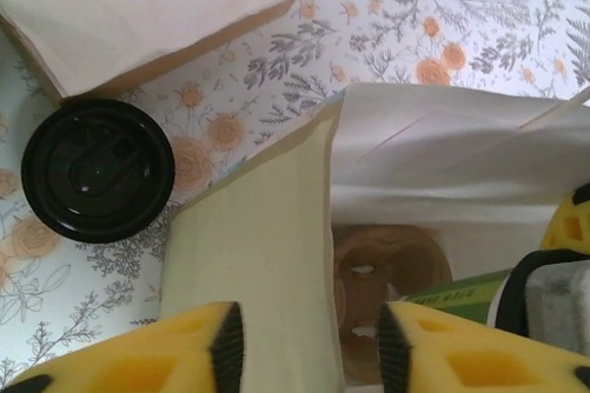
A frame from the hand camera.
(1) Can you tell how far the black round lid is from the camera?
A: 0.538m B: 0.969m C: 0.299m
Solution: C: 0.299m
(2) Where does the cardboard box seen at [130, 80] sit, left or right, with respect to the gripper?
A: left B: right
Solution: A: left
(3) Please say if the black round lid is on the left or right of the tool.
A: left B: right
Solution: A: left
